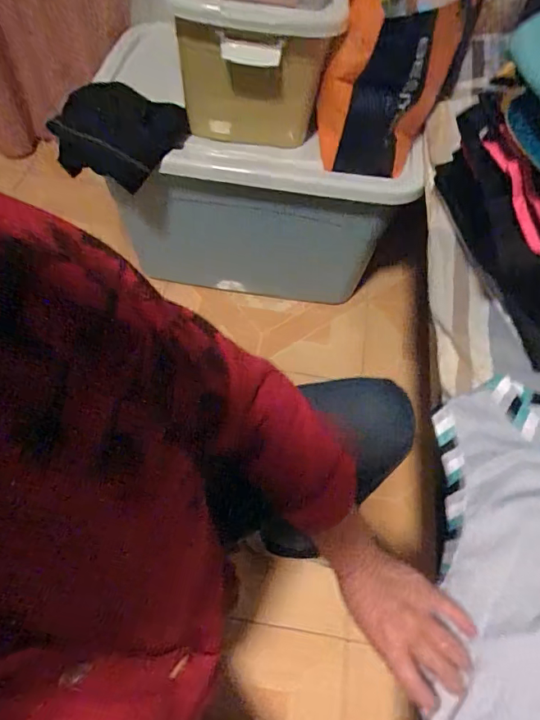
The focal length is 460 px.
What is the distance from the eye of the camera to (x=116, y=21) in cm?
86.3

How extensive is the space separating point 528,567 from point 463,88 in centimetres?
79.0

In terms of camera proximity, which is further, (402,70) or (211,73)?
(211,73)

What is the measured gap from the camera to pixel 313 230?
37.44 inches

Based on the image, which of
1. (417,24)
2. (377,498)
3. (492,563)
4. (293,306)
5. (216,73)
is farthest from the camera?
(293,306)

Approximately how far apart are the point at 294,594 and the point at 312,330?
598 millimetres

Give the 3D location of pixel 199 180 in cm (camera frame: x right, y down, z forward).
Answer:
(-12.2, -30.9, 79.1)

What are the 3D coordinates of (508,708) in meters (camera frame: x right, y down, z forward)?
(0.202, 0.296, 0.389)

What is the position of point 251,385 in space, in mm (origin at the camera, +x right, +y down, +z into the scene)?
(-15, 20, 376)

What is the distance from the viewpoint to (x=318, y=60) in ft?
2.18

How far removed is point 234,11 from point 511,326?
0.56 m

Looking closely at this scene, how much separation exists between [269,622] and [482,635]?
1.493ft

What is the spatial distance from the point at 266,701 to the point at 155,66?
1.31 meters

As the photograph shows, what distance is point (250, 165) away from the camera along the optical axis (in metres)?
0.77

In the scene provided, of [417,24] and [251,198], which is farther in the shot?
[251,198]

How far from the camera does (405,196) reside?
78.0 centimetres

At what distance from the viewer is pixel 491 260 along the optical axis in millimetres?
590

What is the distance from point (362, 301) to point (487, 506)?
71.6cm

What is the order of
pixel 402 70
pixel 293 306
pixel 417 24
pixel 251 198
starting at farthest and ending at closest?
pixel 293 306 → pixel 251 198 → pixel 402 70 → pixel 417 24

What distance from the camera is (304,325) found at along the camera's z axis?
1.15m

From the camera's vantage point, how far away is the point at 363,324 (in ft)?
3.66

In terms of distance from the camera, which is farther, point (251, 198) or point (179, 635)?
point (251, 198)

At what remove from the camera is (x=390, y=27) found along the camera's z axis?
0.59 metres
